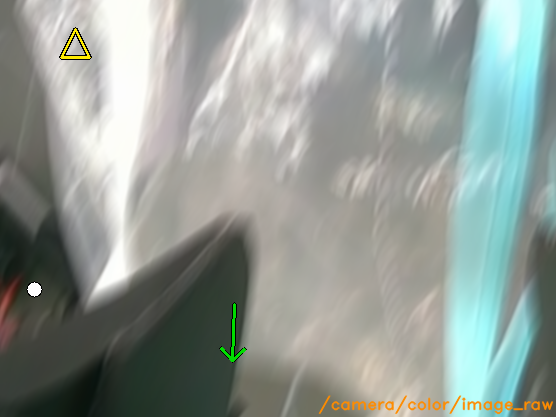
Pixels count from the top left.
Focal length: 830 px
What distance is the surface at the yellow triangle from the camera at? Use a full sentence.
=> The surface at the yellow triangle lies at roughly 22.4 cm from the camera.
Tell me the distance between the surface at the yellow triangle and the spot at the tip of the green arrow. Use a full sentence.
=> A string stretched from the surface at the yellow triangle to the spot at the tip of the green arrow would measure 11.9 cm.
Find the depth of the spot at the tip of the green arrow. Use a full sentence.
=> Relative to the camera, the spot at the tip of the green arrow sits at a depth of 13.7 cm.
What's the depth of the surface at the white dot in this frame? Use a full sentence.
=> As far as I can tell, the surface at the white dot is 56.6 cm from the camera.
